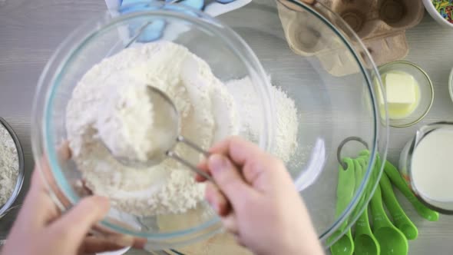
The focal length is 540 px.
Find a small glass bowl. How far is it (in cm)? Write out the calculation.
Pixel: (421, 87)
Endpoints: (406, 61), (418, 122)
Apparent size = √((418 − 406)² + (122 − 61)²) = 62 px
Real size ≈ 7.4 cm
Distance = focal length × real size / apparent size = 540 × 7.4 / 62 = 64.5 cm
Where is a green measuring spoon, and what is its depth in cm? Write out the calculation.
Pixel: (397, 210)
Endpoints: (381, 177), (412, 239)
Apparent size = √((412 − 381)² + (239 − 177)²) = 69 px
Real size ≈ 8.1 cm
Distance = focal length × real size / apparent size = 540 × 8.1 / 69 = 63.4 cm
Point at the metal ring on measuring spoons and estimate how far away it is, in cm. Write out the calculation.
Pixel: (343, 144)
Endpoints: (337, 159), (359, 137)
Apparent size = √((359 − 337)² + (159 − 137)²) = 31 px
Real size ≈ 3.4 cm
Distance = focal length × real size / apparent size = 540 × 3.4 / 31 = 59.2 cm
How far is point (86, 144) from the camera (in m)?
0.477
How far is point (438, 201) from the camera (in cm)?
62.3
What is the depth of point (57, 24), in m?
0.624
